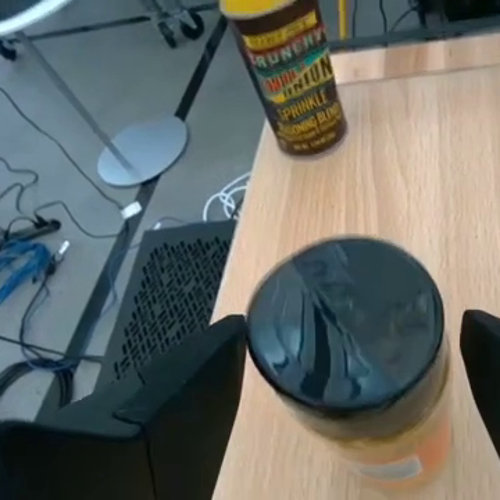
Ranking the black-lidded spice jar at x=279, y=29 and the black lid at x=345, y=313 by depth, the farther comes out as the black-lidded spice jar.
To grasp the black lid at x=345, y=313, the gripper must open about 1.6in.
